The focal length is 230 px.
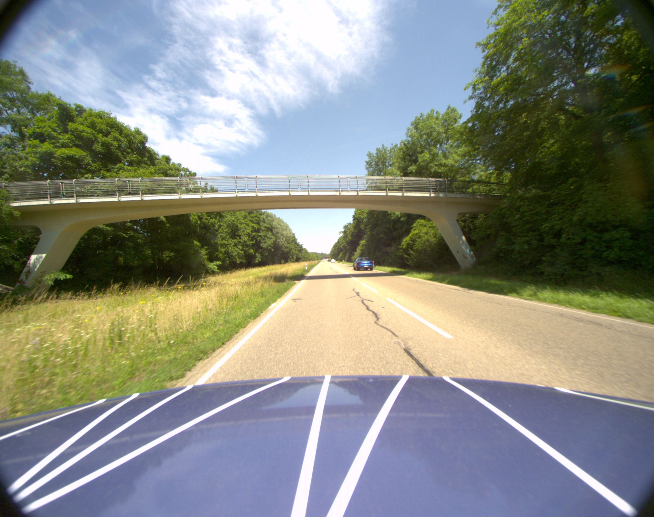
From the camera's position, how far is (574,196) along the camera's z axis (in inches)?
402

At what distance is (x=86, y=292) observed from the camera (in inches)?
657

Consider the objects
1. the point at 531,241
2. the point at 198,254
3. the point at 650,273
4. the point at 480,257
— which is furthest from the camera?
the point at 198,254

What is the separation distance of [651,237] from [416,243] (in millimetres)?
14927

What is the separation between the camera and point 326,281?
54.3 ft

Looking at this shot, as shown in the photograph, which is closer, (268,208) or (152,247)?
(268,208)

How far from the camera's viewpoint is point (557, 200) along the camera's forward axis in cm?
1069

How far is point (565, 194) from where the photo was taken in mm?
10370

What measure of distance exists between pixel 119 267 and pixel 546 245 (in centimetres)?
3380

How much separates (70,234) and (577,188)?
27.4 m

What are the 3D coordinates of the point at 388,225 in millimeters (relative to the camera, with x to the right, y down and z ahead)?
(10686, -6385, 40867)

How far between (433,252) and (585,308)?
1689cm

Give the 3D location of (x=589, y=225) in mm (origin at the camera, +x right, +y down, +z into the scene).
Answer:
(10044, -1366, 8837)

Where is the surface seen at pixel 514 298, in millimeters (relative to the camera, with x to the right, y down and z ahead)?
(6590, 1322, 8112)

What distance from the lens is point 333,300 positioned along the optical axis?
29.7 feet

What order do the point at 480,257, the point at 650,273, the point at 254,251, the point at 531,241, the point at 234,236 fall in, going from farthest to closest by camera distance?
the point at 254,251, the point at 234,236, the point at 480,257, the point at 531,241, the point at 650,273

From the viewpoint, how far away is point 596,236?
9.47 metres

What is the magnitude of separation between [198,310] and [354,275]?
1624 cm

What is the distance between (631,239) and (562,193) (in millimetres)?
2982

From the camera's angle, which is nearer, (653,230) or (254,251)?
(653,230)

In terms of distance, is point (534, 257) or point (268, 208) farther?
point (268, 208)

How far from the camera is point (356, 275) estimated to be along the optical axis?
21.5 metres

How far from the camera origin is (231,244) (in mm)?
38902
